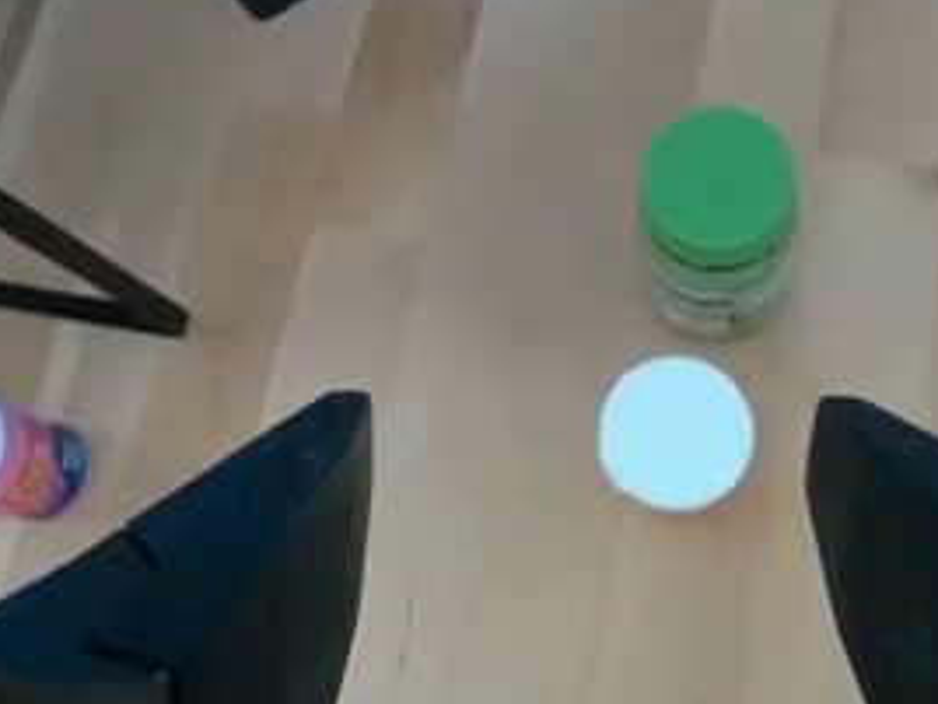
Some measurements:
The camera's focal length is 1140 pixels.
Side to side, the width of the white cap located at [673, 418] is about 5cm.
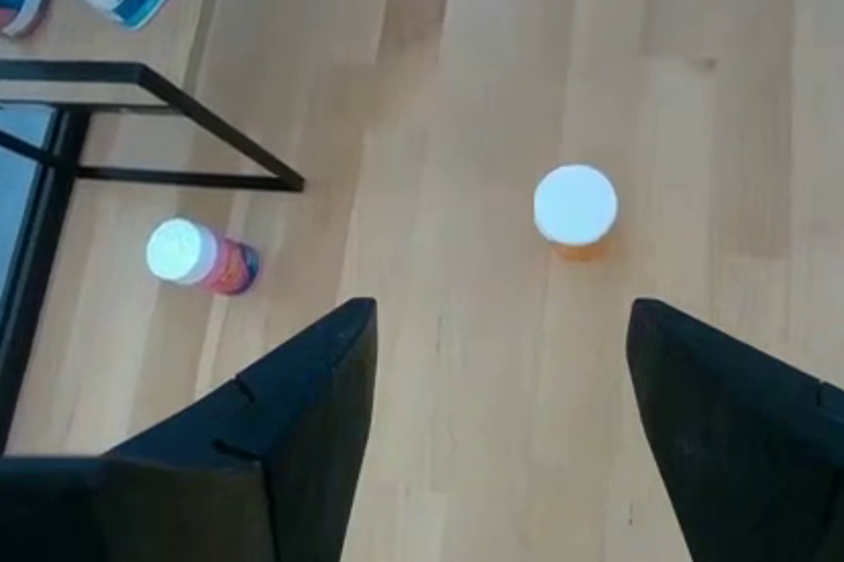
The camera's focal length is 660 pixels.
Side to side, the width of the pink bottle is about 3cm.
